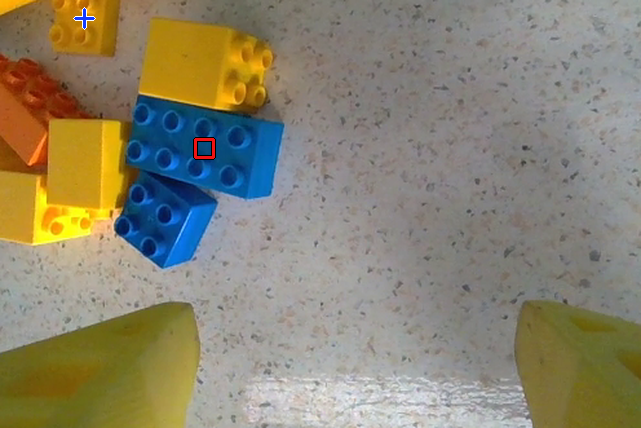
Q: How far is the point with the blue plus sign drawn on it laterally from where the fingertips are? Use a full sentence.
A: Relative to the jaws, the side-to-side position of the point with the blue plus sign drawn on it is 0.130 m left.
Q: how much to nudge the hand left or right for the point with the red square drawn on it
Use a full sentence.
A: The sideways correction needed to align the end effector with the point with the red square drawn on it is 0.060 m left.
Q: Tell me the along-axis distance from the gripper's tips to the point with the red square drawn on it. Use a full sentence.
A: The approach depth from the fingertips to the point with the red square drawn on it is about 0.115 m.
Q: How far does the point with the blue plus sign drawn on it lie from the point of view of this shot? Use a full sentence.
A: Along the camera's viewing axis, the point with the blue plus sign drawn on it is 0.243 m out.
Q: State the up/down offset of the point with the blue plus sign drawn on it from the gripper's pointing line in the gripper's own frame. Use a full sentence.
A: In the tool frame, the point with the blue plus sign drawn on it's up/down displacement from the approach line is 0.017 m up.
